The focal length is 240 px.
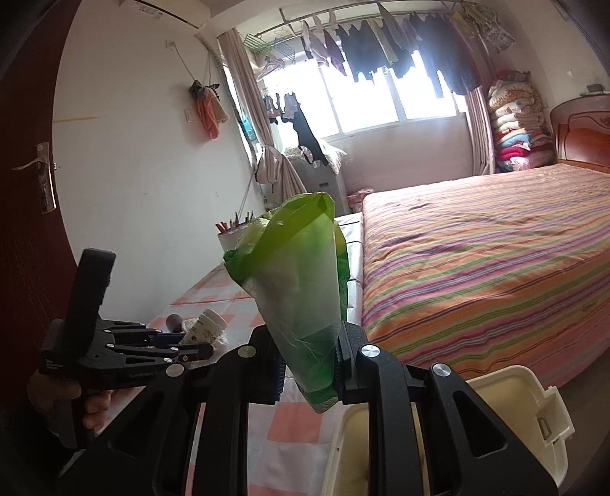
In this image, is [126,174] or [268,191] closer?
[126,174]

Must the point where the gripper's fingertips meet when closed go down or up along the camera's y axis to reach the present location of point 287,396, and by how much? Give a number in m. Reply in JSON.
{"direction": "down", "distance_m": 0.136}

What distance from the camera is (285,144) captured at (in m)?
2.042

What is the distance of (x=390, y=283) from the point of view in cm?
41.6

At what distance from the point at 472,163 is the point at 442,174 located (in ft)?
1.524

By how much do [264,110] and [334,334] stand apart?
6.785ft

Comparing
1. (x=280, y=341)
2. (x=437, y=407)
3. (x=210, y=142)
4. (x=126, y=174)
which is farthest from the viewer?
(x=210, y=142)

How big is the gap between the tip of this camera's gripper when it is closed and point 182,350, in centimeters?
15.0

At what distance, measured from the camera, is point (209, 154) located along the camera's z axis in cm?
126.2

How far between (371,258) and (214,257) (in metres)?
0.897

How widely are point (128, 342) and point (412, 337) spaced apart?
1.172 feet

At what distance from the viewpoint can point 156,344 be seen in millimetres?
201

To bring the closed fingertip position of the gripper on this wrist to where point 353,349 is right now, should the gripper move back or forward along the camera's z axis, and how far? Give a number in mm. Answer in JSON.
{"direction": "back", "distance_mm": 46}

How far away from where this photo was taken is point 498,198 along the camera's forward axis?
676 mm

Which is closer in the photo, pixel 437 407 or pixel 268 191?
pixel 437 407

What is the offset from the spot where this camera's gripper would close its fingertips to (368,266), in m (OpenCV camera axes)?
(0.146, 0.004, 0.422)

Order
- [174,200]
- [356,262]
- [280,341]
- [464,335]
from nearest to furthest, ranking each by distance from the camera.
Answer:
[280,341], [464,335], [356,262], [174,200]

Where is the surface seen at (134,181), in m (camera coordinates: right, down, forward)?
(-0.713, -0.281, 0.741)

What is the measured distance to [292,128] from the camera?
6.628 feet

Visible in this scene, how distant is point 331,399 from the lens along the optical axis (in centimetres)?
9.1

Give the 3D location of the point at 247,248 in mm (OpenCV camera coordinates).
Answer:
(-20, 0, 78)

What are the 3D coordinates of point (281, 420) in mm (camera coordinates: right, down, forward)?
(-28, 184, 204)

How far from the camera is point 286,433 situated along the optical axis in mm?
186

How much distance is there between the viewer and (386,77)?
6.870 feet

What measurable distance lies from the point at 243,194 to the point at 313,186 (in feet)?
2.698

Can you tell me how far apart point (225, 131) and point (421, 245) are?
1.516m

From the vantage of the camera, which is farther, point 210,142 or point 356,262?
point 210,142
